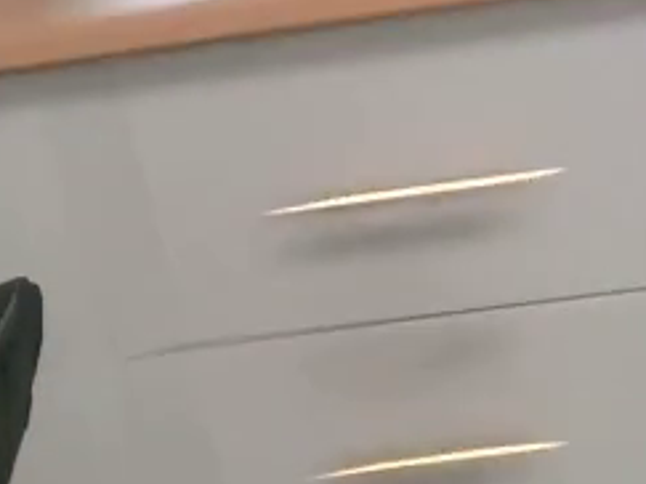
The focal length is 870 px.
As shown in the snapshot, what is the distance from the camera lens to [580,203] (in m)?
0.598

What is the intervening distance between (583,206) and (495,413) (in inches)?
7.06

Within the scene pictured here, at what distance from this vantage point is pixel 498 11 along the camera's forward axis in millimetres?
540

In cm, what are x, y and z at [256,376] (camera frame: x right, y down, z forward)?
(-5.0, 10.1, 64.5)

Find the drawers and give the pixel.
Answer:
[474,269]

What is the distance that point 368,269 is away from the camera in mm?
611

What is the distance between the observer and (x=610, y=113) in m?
0.572

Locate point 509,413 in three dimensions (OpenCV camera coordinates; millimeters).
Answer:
(146, 135, 673)

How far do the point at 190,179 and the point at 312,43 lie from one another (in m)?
0.118

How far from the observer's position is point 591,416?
2.226 ft

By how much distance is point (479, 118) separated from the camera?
22.37 inches

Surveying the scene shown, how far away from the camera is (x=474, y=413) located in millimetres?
671

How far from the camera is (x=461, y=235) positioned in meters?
0.604

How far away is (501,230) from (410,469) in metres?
0.218

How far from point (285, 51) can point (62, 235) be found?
19.4cm
